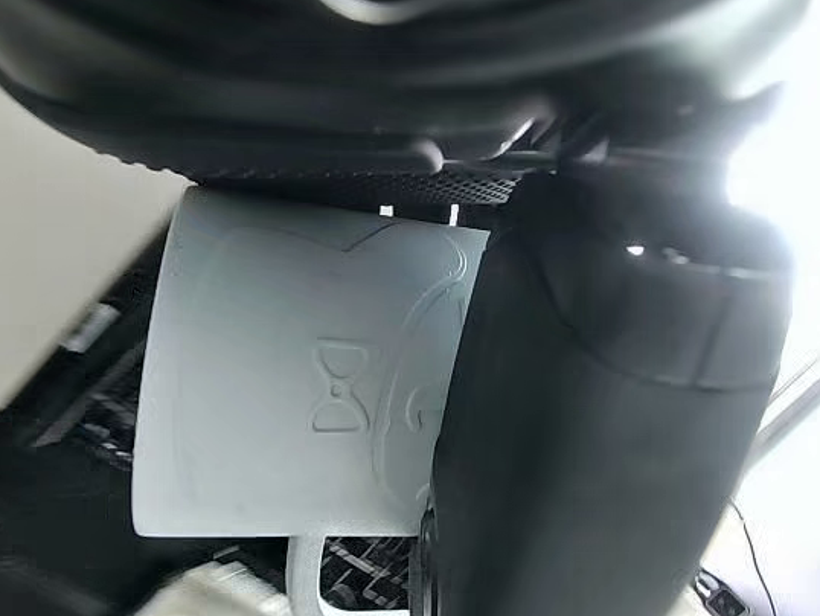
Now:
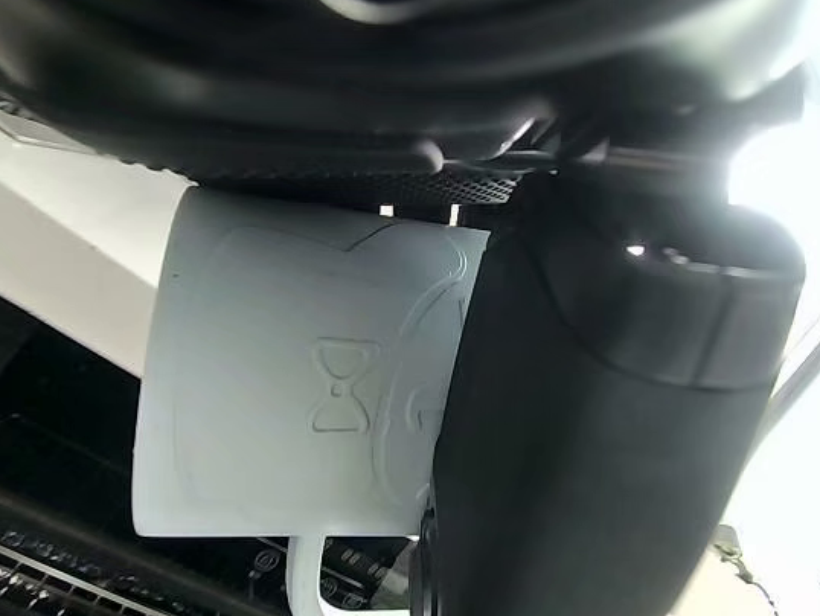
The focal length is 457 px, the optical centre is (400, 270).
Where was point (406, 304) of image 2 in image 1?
moved
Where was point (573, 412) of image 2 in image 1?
on the gripper
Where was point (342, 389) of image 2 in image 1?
moved
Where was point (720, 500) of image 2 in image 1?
on the gripper
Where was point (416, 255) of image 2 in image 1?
moved
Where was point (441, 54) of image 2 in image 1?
on the gripper
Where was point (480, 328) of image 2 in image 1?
on the gripper
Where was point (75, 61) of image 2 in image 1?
on the gripper
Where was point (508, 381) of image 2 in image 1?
on the gripper
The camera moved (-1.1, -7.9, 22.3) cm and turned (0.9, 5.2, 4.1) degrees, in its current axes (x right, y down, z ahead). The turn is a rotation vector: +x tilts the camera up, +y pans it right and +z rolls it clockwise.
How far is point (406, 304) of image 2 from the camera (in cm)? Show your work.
Match in image 1: it moved, so can't triangulate
Estimated depth ~ 8.8 cm
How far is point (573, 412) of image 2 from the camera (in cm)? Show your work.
Match in image 1: it moves with the camera, so can't triangulate
Estimated depth ~ 6.2 cm
